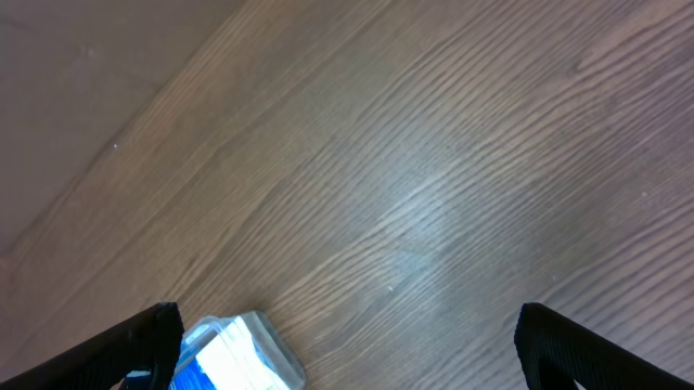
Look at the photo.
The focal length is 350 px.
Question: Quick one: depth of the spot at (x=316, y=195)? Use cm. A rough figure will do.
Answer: About 45 cm

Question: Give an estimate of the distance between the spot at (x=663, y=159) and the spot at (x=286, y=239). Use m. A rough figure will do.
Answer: About 0.41 m

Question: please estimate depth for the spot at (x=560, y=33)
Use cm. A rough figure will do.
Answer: About 37 cm

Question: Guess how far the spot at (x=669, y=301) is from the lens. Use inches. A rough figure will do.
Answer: About 13 in

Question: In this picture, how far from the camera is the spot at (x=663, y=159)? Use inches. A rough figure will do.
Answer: About 13 in

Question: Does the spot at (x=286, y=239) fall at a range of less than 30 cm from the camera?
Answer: No

